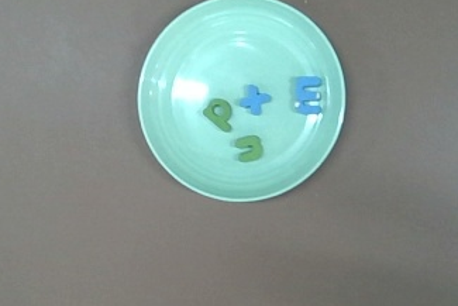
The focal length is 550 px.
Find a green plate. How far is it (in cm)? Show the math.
Pixel: (234, 144)
Edge pixels: (138, 98), (344, 98)
Size in pixels = 344 - 138 = 206 px
Actual size ≈ 19.9 cm
Distance from the camera = focal length * actual size / size in pixels = 550 * 19.9 / 206 = 53.1 cm
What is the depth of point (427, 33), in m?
0.53
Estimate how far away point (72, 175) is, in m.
0.58
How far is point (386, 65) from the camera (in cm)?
53.7
